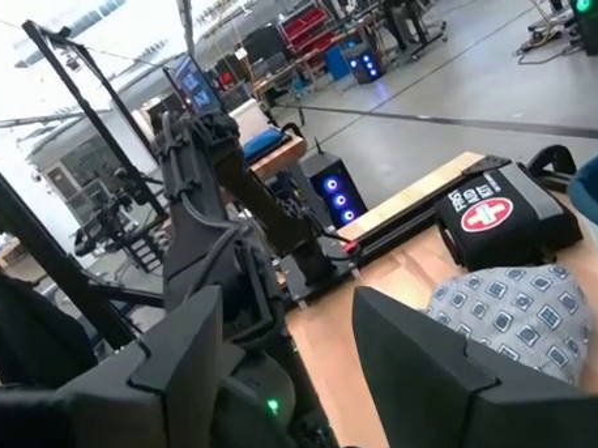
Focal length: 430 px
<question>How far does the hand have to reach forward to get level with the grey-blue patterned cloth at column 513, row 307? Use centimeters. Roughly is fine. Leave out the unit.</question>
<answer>26</answer>
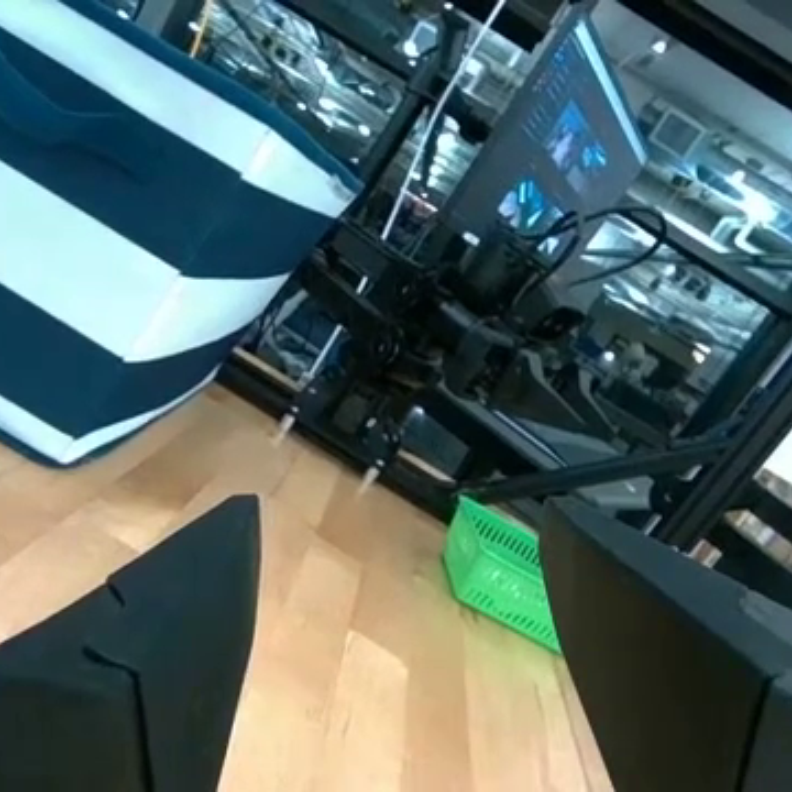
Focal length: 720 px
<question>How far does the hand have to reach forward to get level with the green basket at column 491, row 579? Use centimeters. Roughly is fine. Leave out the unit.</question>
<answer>34</answer>
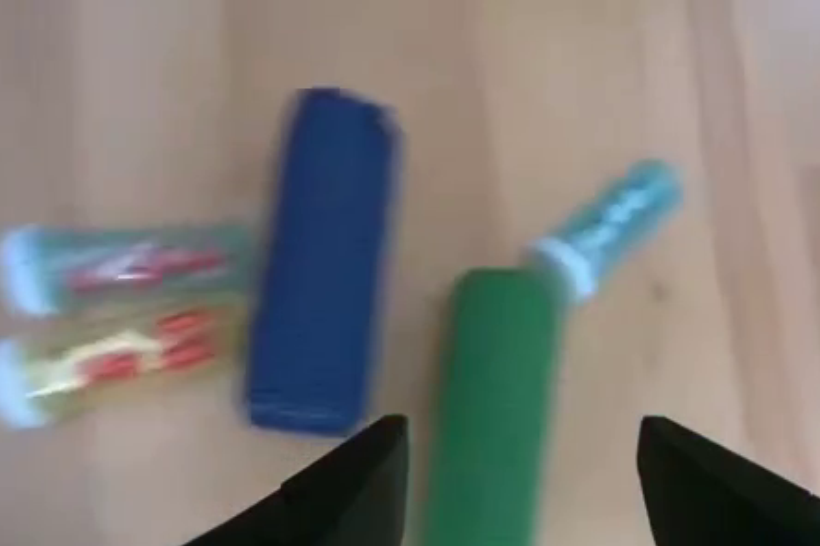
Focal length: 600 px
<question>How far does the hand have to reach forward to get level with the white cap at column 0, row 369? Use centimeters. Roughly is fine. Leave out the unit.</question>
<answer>7</answer>
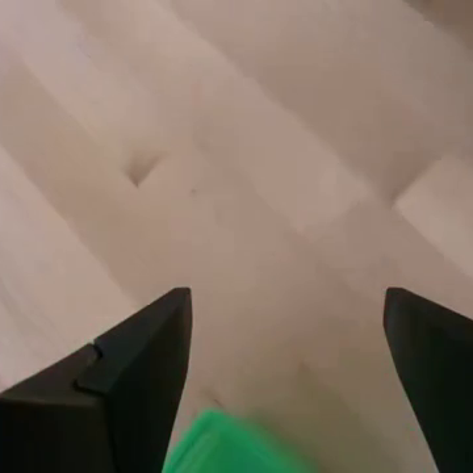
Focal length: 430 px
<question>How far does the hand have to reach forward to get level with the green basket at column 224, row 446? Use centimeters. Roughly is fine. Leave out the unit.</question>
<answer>7</answer>
